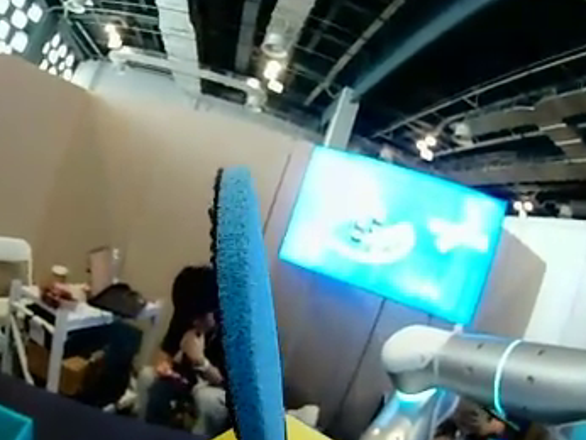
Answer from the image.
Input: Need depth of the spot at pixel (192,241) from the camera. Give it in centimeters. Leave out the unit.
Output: 207.9
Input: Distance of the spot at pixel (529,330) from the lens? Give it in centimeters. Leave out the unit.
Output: 247.7
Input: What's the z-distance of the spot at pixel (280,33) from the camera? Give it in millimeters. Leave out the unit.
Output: 4912
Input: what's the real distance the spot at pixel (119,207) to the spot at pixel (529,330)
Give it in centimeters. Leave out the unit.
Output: 329.1
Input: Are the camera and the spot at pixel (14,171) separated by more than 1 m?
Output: yes
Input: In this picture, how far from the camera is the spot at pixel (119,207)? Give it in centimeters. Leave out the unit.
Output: 207.2
